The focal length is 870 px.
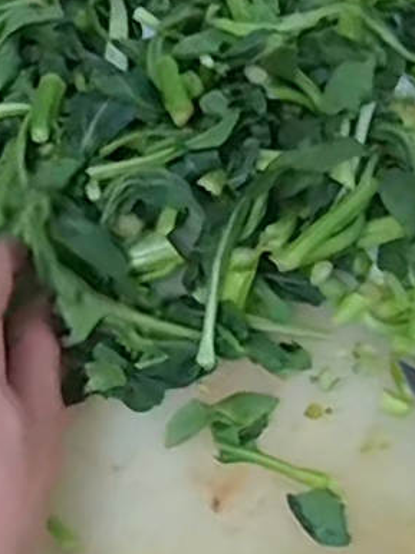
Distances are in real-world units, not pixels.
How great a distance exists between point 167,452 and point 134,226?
101 mm

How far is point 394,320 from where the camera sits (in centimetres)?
37.7

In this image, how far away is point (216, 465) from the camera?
0.368 meters

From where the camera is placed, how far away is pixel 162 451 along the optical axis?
0.371 m

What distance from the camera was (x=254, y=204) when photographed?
1.202 feet

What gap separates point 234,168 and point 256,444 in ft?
0.394

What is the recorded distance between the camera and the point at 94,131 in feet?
1.297

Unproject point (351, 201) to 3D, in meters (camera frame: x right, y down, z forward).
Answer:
(0.062, -0.032, 0.367)

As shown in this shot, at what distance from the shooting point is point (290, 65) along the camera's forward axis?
1.262 ft

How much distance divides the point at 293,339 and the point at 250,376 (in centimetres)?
2.5

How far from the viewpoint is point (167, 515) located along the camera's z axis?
363 millimetres

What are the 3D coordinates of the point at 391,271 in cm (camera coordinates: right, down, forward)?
(8.4, -0.2, 38.9)

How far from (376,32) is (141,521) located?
0.269 metres

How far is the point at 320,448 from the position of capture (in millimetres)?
367

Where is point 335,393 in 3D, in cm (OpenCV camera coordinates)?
(5.6, 5.1, 37.5)

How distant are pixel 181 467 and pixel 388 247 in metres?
0.135

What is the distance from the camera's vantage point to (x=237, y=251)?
0.367m

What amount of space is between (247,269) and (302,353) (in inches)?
1.72
